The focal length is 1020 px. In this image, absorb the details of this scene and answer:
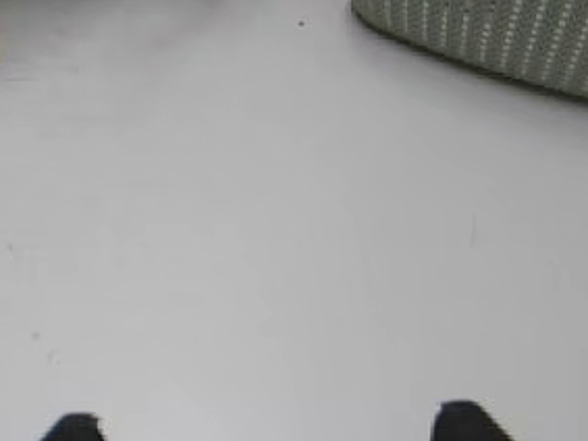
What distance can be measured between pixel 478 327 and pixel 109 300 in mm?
151

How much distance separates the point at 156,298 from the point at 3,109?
0.451 feet

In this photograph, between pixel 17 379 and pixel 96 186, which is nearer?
pixel 17 379

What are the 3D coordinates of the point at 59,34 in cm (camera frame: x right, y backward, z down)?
(-11.9, -52.4, -9.4)

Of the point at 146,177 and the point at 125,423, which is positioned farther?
the point at 146,177

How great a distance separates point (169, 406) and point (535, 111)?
0.24m

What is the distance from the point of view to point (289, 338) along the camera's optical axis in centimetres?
40.5

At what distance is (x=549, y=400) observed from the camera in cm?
39.1

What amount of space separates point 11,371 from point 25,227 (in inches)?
2.90

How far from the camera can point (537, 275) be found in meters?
0.43

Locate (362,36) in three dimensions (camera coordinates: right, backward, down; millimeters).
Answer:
(35, -534, -95)

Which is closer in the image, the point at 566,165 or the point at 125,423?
the point at 125,423

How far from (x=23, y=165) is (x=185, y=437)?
0.527 feet

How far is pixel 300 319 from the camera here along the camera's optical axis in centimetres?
41.2

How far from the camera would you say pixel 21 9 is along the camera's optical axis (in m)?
0.54

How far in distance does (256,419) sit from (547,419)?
0.11 meters

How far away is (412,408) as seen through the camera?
38.6 cm

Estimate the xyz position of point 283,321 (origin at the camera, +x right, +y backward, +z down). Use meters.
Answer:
(-0.004, -0.411, 0.041)

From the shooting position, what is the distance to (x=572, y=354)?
405mm

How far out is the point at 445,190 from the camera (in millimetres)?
464

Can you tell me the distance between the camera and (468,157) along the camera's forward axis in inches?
18.85
